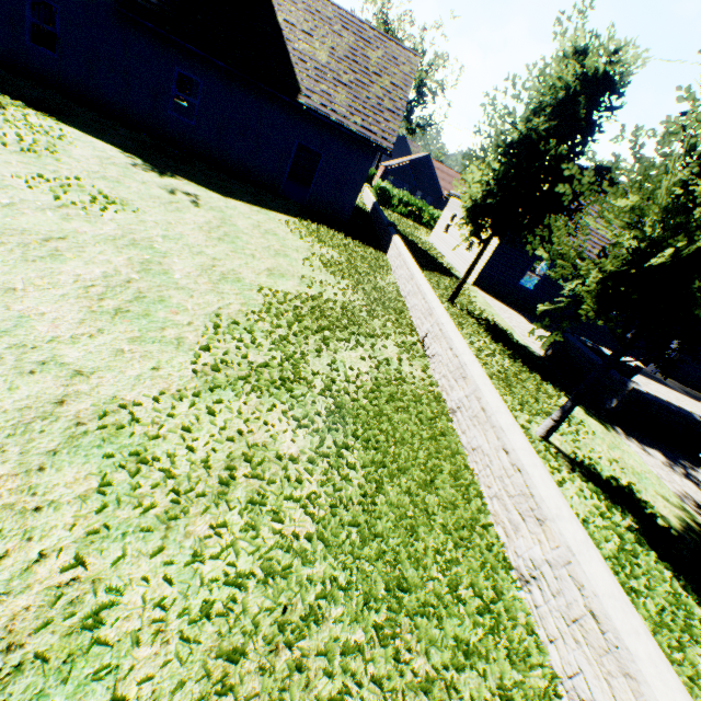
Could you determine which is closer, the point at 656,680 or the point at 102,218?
the point at 656,680

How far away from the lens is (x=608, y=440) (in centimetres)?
784

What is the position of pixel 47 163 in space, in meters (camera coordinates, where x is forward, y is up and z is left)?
(7.05, 3.75, 6.09)

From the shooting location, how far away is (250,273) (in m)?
6.91

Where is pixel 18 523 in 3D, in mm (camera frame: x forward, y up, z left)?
(2186, -1076, 2073)

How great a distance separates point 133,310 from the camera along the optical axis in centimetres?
439

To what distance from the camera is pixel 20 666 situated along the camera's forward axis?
173 cm

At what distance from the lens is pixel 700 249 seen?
4.61m

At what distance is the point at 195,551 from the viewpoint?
2.43m

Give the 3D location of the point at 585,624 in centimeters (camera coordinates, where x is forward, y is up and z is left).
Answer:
(275, -215, -184)

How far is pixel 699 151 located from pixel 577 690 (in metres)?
6.16

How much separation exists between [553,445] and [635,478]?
2.10 metres

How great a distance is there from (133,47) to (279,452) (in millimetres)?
16879

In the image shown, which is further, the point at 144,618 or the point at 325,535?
the point at 325,535

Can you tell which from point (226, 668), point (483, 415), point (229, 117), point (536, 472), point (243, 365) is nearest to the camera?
point (226, 668)

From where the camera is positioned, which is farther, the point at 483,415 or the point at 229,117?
the point at 229,117

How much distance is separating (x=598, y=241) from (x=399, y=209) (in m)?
20.1

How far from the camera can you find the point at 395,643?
2.48 metres

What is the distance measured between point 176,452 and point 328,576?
1.62 meters

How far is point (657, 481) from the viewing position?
715 centimetres

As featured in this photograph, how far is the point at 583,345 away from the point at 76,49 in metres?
20.3

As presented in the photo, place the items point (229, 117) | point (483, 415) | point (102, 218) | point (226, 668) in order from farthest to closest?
1. point (229, 117)
2. point (102, 218)
3. point (483, 415)
4. point (226, 668)

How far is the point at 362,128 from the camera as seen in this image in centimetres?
1416
